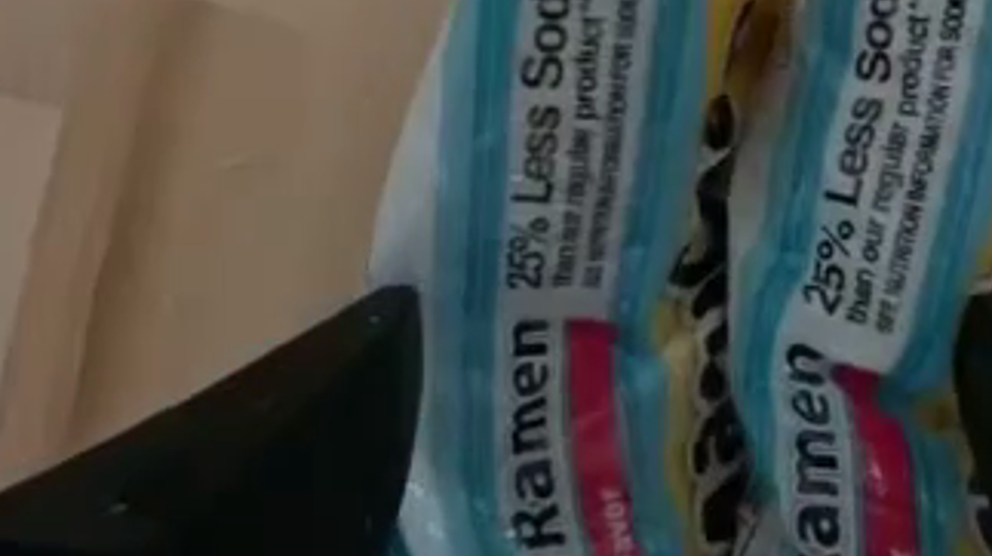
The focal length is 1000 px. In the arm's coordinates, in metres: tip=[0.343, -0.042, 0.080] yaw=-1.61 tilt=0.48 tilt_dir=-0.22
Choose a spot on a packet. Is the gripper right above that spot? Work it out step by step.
Packet: at (557, 195)
Where the gripper would land: (706, 342)
Error right in the picture ~ -0.017 m
Error up in the picture ~ 0.015 m
Picture right, in the arm's axes = (cos(yaw), sin(yaw)) = (cos(-1.61), sin(-1.61)) = (-0.039, -0.999)
Picture up, in the arm's axes = (-sin(yaw), cos(yaw)) = (0.999, -0.039)
Move = error right * picture right + error up * picture up = -0.017 * (-0.039, -0.999) + 0.015 * (0.999, -0.039) = (0.016, 0.016) m
New position = tip + move = (0.343, -0.042) + (0.016, 0.016) = (0.359, -0.026) m
Length of the move = sqrt(0.016**2 + 0.016**2) = 0.023 m
Lined up (within 0.02 m)? 0.023 >= 0.02, so no
